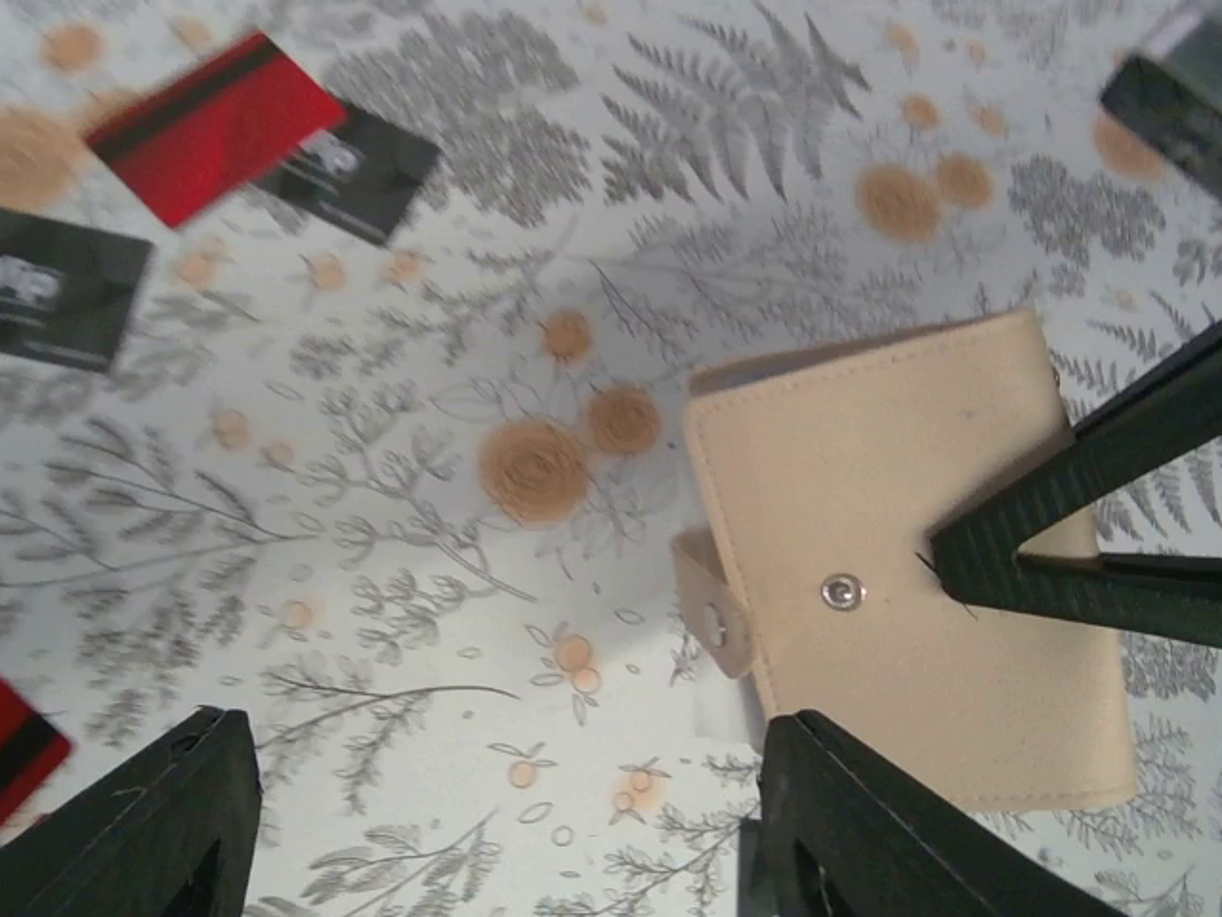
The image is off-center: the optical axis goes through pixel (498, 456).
Tell me the coordinates of the small metal snap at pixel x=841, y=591 in the camera's frame of reference, where the axes are x right, y up, z backward, in meters.
(0.077, -0.030, -0.186)
